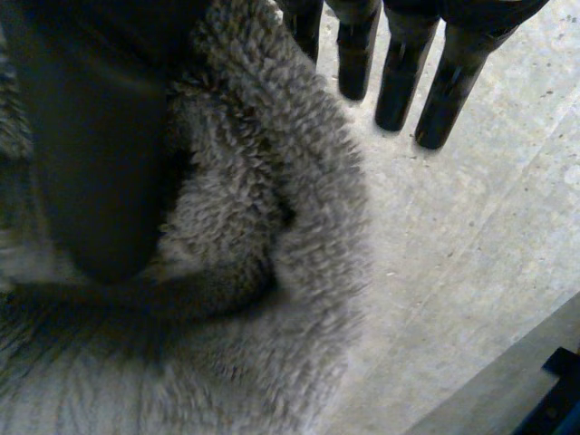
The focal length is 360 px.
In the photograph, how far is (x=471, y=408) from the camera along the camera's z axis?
39.78 inches

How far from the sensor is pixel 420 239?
0.680 m

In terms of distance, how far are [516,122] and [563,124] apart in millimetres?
107

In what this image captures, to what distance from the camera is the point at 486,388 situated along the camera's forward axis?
3.215ft

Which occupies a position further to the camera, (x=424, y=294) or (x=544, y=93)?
(x=424, y=294)

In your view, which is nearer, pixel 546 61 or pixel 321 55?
pixel 321 55

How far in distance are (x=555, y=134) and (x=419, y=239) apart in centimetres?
31.3

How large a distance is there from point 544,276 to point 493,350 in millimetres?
229

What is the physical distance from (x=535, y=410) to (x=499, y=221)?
0.752 m

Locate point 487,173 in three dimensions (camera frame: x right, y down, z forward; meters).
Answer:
(0.367, -0.075, 0.651)

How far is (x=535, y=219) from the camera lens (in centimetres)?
73.5

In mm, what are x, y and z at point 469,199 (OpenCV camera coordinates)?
(344, -28, 668)

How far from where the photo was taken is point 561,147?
2.195ft

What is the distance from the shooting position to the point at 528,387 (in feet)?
3.390

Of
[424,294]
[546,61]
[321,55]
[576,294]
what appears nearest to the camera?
[321,55]

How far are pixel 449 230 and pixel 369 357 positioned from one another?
33.8cm

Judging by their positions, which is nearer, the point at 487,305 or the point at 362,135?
the point at 362,135

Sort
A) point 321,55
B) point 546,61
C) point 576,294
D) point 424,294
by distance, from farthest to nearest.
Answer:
1. point 576,294
2. point 424,294
3. point 546,61
4. point 321,55

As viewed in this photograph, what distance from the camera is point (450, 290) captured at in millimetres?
766

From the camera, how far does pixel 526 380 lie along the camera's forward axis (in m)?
1.010

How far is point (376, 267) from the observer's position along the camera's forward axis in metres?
0.686

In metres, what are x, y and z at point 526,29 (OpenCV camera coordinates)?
(0.373, -0.288, 0.549)

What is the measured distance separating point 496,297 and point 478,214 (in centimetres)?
25.5
